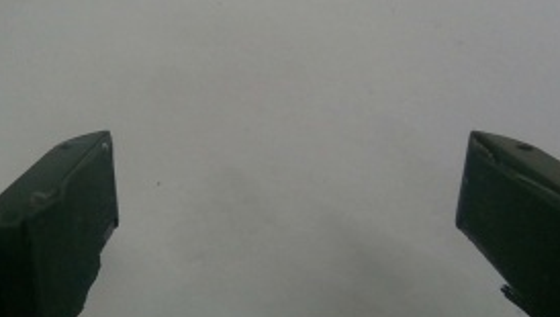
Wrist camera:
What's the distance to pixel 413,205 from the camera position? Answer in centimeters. Roughly 13.7 centimeters.
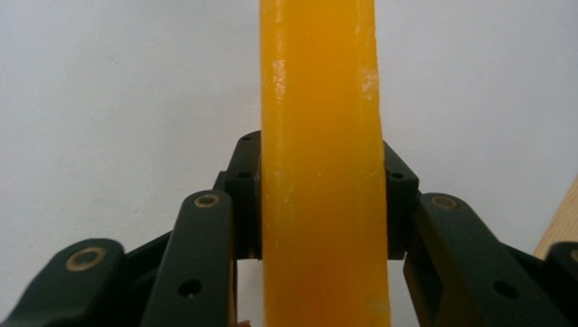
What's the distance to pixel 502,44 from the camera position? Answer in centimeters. Roughly 14.3 centimeters.
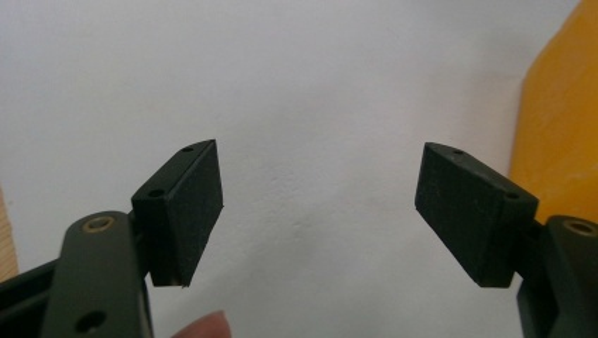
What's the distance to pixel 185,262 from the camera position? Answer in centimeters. Roughly 7.9 centimeters.
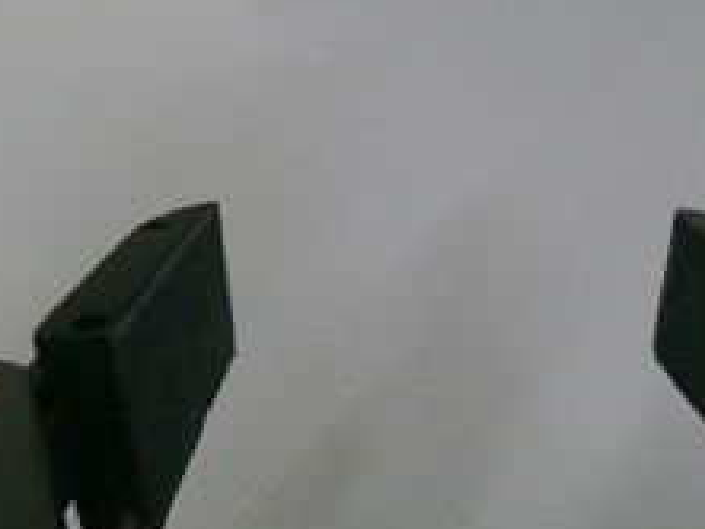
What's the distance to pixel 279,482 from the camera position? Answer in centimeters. Roughly 15.5 centimeters.
